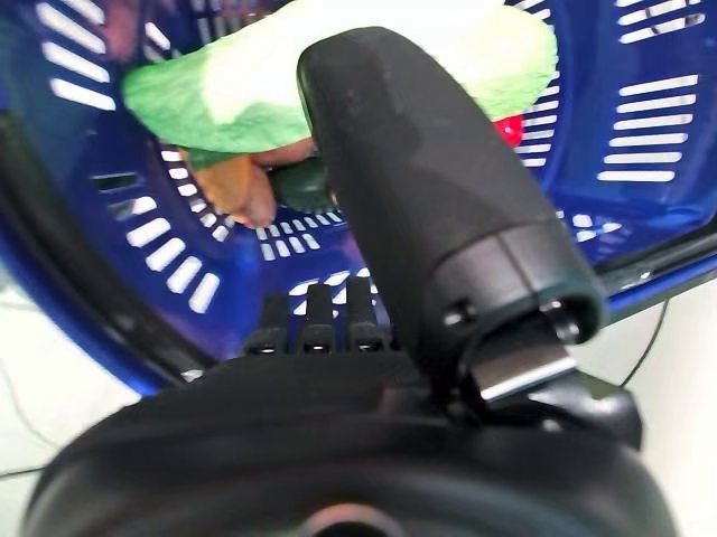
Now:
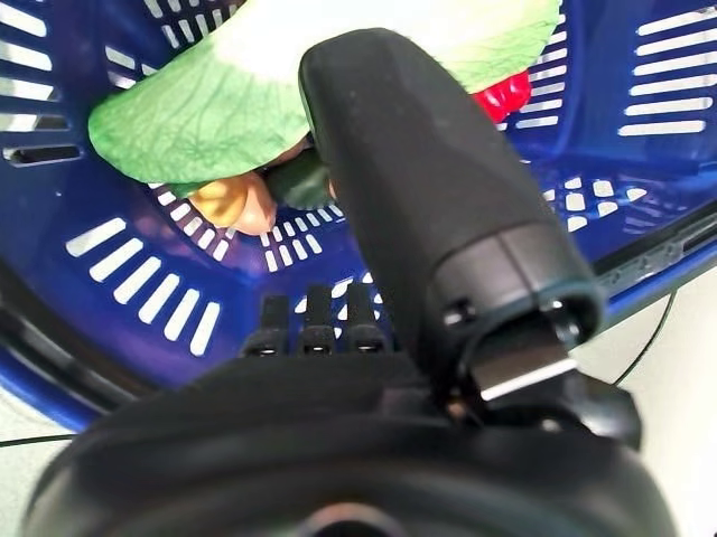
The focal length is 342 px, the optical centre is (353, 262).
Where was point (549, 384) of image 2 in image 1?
on the gripper
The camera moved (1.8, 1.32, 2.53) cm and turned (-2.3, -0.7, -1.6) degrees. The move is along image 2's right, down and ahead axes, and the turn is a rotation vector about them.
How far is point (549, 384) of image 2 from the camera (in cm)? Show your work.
Match in image 1: it moves with the camera, so can't triangulate
Depth by eye ≈ 5.3 cm
